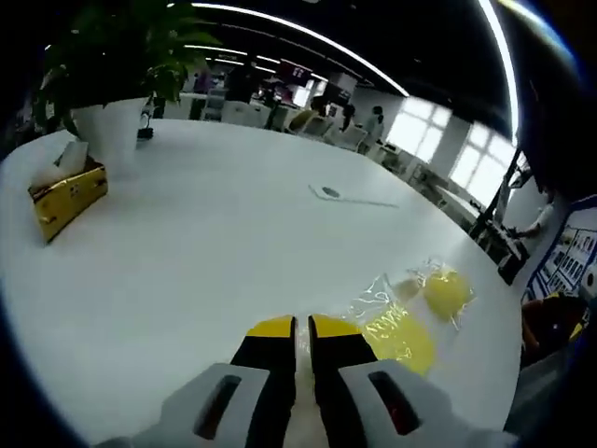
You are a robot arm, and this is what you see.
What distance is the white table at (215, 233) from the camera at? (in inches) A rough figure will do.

It's roughly 8 in from the lens.

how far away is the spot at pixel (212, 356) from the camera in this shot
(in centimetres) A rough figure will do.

Depth: 11 cm.

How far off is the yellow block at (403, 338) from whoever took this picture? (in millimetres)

About 122 mm.

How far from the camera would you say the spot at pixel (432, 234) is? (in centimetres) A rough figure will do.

Maybe 45 cm.

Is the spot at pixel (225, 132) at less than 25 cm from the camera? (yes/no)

no

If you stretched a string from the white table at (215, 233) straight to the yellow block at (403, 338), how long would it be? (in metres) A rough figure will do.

Close to 0.21 m.

